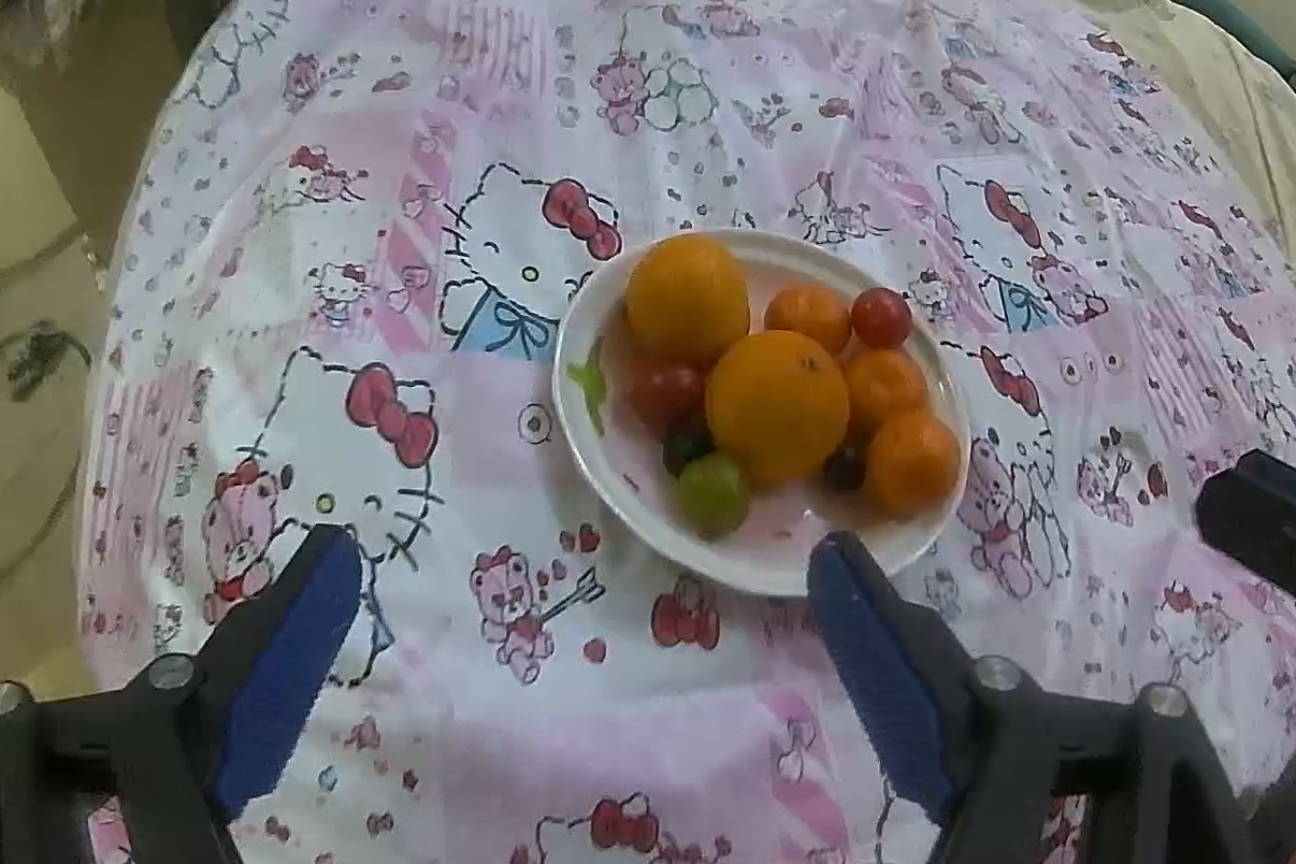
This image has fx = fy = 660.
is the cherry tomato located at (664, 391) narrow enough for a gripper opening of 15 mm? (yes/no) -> No.
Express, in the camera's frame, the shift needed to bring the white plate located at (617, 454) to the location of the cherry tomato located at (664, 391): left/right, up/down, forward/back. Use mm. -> Right 20 mm / up 26 mm / forward 4 mm.
